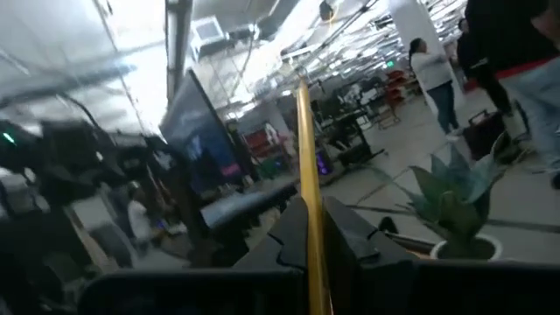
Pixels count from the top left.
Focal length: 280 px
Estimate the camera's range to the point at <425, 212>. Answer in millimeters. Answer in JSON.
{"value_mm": 414}

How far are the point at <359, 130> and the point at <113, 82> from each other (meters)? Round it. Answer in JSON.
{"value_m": 4.16}

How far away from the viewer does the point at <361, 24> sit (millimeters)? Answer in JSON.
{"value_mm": 5288}

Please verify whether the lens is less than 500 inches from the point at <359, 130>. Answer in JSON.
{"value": true}

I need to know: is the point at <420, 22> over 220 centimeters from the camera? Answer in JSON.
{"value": true}

